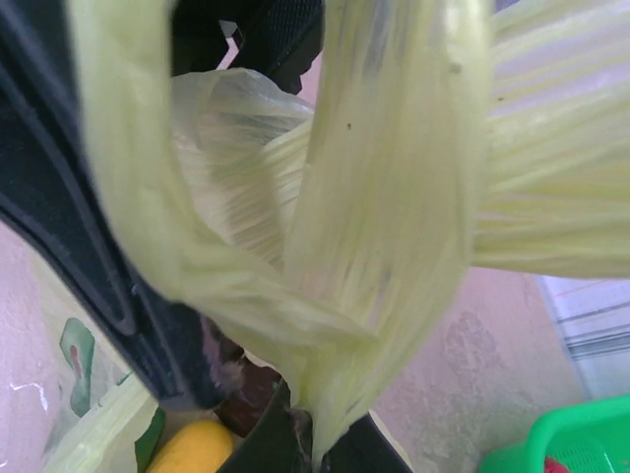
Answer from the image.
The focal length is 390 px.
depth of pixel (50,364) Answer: It's 27.6 centimeters away.
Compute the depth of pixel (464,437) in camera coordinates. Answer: It's 38.4 centimeters away.
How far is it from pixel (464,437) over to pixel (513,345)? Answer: Somewhere around 14.0 centimeters.
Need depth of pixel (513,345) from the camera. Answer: About 46.5 centimeters from the camera.
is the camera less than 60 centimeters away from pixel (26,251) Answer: yes
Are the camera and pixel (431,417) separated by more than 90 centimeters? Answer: no
